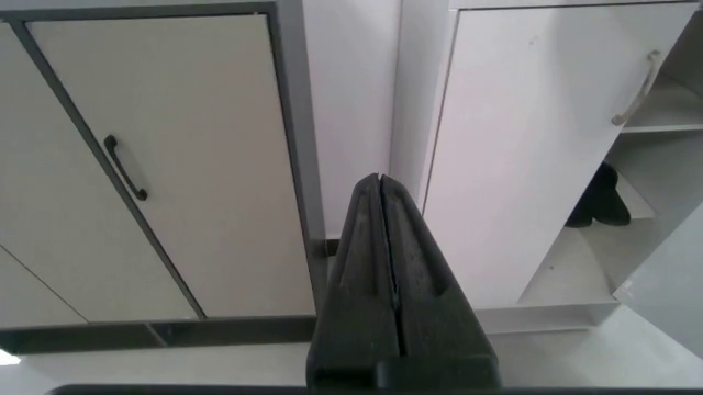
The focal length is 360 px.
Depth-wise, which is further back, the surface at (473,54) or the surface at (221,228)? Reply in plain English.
As for the surface at (473,54) and the surface at (221,228), the farther away is the surface at (221,228).
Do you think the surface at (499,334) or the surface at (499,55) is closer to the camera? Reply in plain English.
Between the surface at (499,334) and the surface at (499,55), the lens is nearest to the surface at (499,55).
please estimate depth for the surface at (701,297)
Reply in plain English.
Relative to the camera, the surface at (701,297) sits at a depth of 70.3 cm.
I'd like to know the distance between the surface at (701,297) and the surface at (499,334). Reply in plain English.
The surface at (701,297) and the surface at (499,334) are 42.6 cm apart.
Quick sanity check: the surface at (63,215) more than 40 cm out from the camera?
yes
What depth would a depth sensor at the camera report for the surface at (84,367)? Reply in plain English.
Relative to the camera, the surface at (84,367) sits at a depth of 91.9 cm.
